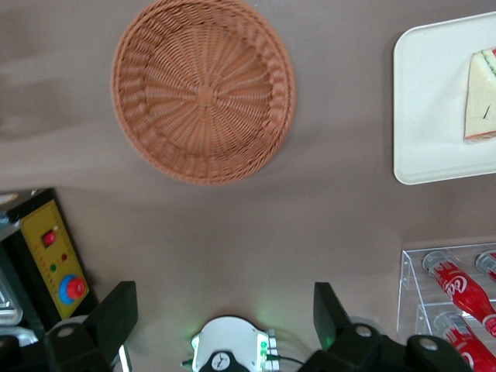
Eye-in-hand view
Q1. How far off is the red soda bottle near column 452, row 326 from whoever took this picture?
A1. 533 mm

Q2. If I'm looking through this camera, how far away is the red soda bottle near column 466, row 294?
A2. 518 mm

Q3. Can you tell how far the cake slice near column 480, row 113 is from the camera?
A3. 486 mm

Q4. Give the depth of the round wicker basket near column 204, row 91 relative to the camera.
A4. 509 mm

